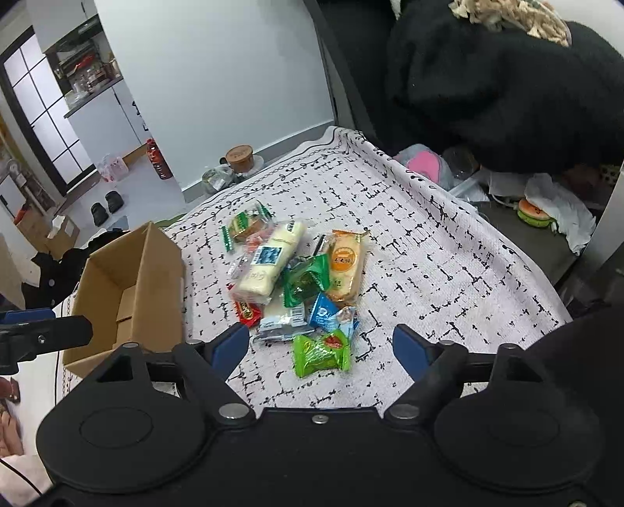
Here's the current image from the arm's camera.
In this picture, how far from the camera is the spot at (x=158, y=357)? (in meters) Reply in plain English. The spot at (x=158, y=357) appears at a camera distance of 0.080 meters.
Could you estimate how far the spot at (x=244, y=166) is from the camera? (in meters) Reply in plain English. The camera sees the spot at (x=244, y=166) at a depth of 1.279 meters.
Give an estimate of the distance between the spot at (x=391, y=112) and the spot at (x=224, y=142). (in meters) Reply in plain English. The real-world distance between the spot at (x=391, y=112) and the spot at (x=224, y=142) is approximately 1.147 meters.
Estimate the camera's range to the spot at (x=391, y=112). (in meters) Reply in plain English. The distance from the camera to the spot at (x=391, y=112) is 0.408 meters.
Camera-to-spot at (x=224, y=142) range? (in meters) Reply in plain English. The estimated depth of the spot at (x=224, y=142) from the camera is 1.329 meters.
